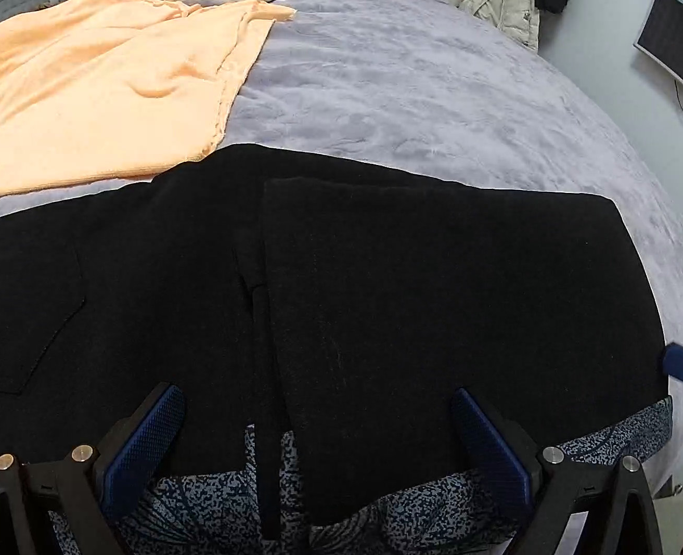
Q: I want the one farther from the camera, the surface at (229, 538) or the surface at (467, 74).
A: surface at (467, 74)
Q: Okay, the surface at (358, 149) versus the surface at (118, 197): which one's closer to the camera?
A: surface at (118, 197)
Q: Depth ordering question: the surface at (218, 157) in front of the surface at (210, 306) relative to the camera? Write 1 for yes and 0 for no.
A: 0
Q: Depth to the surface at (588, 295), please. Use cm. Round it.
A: 15
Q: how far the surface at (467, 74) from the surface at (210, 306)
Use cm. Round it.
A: 44
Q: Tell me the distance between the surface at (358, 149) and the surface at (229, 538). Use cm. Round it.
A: 23
